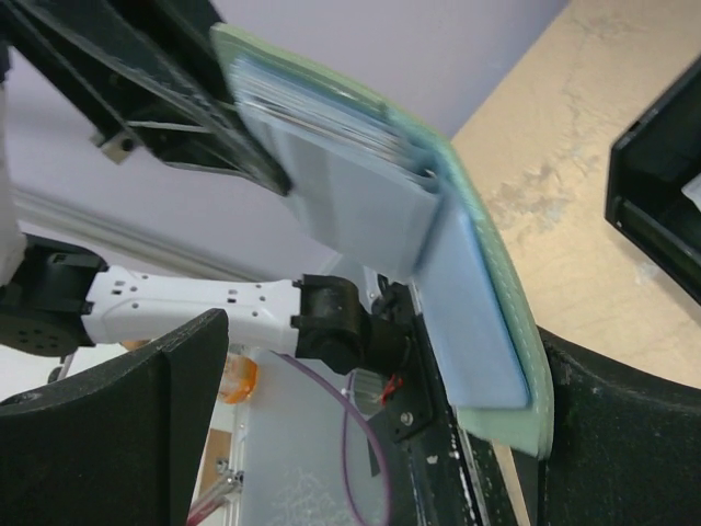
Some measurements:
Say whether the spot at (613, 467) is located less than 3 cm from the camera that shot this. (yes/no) no
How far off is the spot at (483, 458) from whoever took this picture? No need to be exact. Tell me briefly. The camera sees the spot at (483, 458) at a depth of 38 cm.
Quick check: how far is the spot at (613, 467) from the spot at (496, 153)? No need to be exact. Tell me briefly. The distance from the spot at (613, 467) to the spot at (496, 153) is 48 cm.
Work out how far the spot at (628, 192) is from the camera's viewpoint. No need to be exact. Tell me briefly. Measured from the camera, the spot at (628, 192) is 30 cm away.
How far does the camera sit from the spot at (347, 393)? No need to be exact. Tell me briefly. The spot at (347, 393) sits 58 cm from the camera.
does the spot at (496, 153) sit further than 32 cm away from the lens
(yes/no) yes
